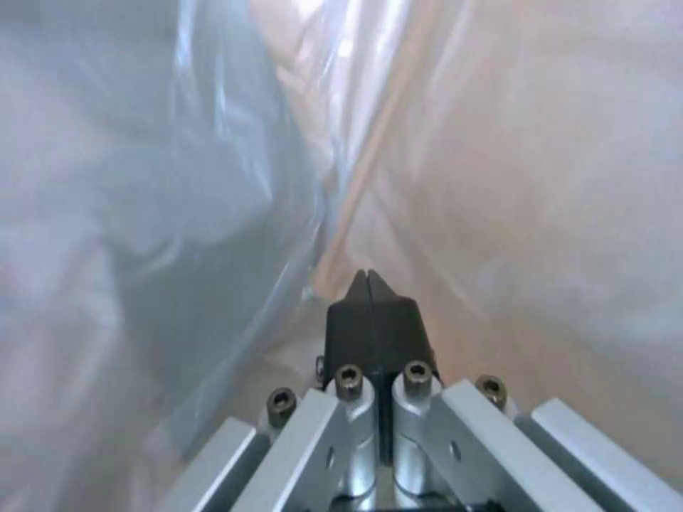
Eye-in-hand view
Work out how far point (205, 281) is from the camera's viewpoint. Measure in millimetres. 291
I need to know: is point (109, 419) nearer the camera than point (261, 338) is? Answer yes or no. Yes.
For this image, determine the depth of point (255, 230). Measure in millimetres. 320
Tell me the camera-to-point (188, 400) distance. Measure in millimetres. 277
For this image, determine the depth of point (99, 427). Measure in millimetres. 239
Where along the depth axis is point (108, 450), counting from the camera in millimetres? 242
